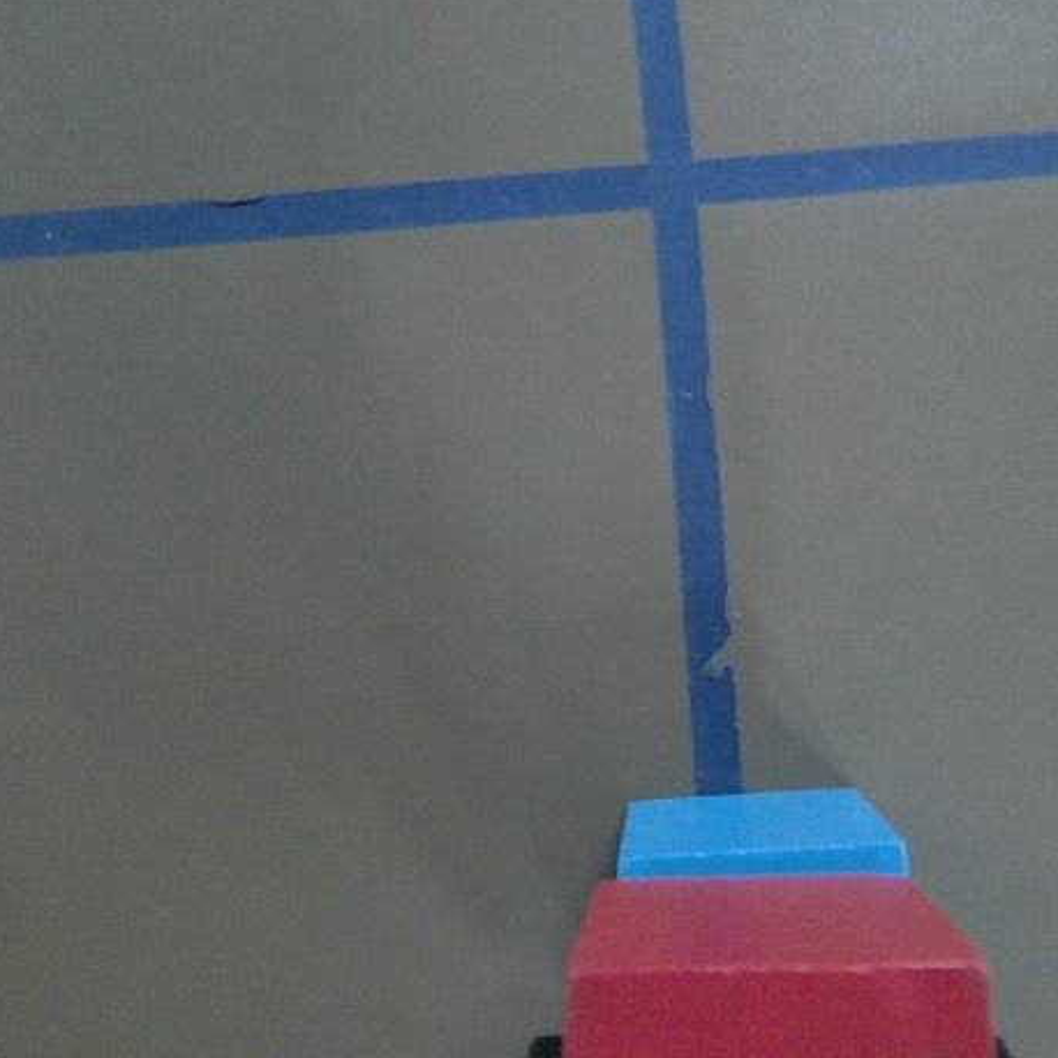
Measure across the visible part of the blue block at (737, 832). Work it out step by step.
True span ≈ 4.8 cm
Edge pixels: (624, 834), (894, 831)
Apparent span = √((894 - 624)² + (834 - 831)²) = 270 px
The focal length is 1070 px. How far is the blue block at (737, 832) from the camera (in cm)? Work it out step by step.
Depth = focal length × true span / apparent span = 1070 × 4.8 / 270 = 19.0 cm
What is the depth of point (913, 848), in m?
0.225
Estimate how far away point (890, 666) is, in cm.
22.7
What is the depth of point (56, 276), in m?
0.230
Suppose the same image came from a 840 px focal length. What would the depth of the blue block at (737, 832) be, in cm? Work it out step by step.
Depth = focal length × true span / apparent span = 840 × 4.8 / 270 = 14.9 cm
